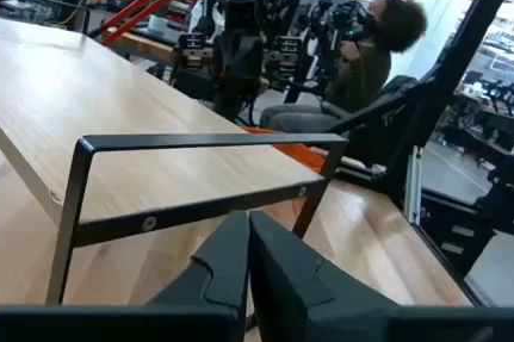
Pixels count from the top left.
### how far r the fingers from the orange basket at column 313, row 160
About 193 mm.

